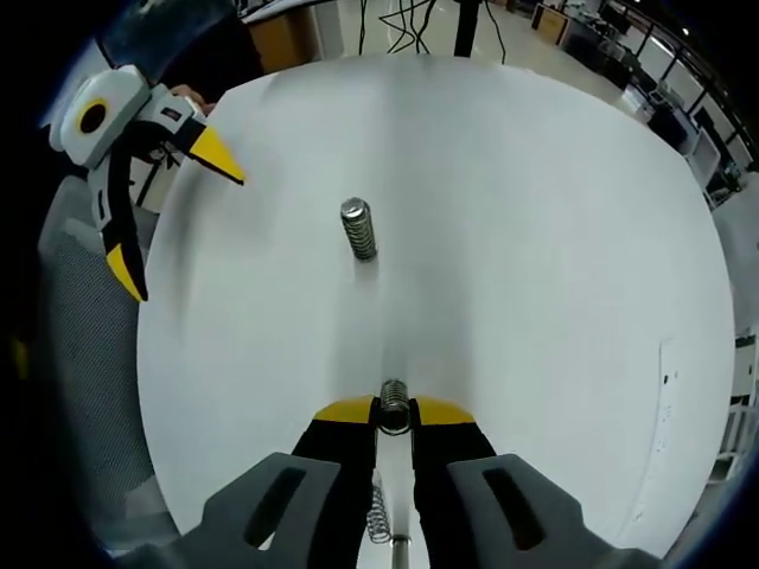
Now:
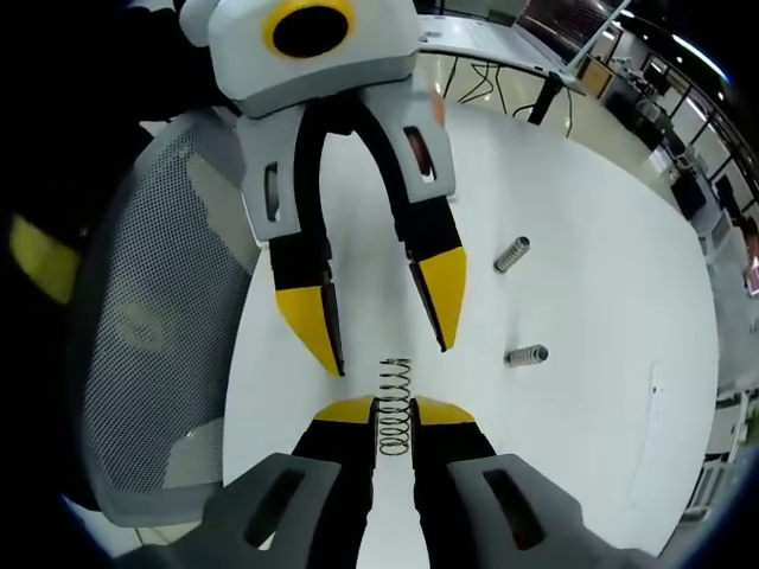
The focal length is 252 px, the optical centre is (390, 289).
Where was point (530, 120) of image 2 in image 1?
[457, 53]
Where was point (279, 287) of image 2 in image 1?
moved
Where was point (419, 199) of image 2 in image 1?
moved
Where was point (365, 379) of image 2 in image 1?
[220, 423]
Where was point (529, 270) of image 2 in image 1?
[423, 244]
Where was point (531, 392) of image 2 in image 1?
hidden
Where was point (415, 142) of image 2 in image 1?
moved
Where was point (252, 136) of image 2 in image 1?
moved
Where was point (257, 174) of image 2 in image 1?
moved
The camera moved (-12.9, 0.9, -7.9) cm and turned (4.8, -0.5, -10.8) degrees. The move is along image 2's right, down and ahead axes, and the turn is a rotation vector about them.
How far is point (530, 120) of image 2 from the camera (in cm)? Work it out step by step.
In image 1: (457, 53)
Lens distortion: too large to triangulate
Depth ≈ 45.5 cm
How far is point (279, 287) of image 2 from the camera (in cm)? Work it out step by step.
In image 1: it moved, so can't triangulate
Depth ≈ 10.1 cm
